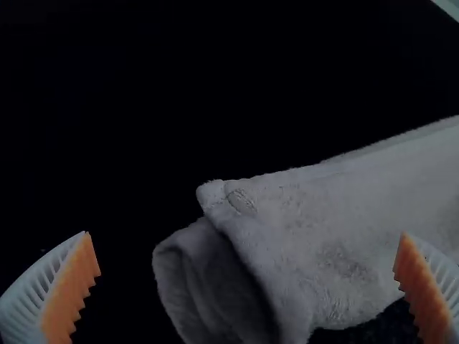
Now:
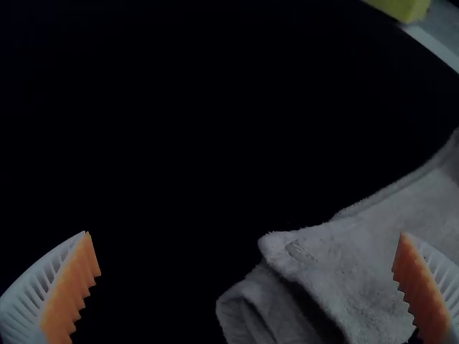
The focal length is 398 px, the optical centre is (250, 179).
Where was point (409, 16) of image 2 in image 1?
out of view
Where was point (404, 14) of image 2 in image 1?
out of view
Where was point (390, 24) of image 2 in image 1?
out of view
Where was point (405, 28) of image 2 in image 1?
out of view
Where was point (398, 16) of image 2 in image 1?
out of view
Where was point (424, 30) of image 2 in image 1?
out of view
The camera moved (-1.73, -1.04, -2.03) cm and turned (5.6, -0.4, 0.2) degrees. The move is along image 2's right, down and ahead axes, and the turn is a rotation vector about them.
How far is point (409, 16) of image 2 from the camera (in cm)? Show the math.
In image 1: out of view, so can't triangulate
Estimated depth ≈ 67.8 cm
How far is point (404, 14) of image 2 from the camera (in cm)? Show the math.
In image 1: out of view, so can't triangulate
Estimated depth ≈ 67.9 cm
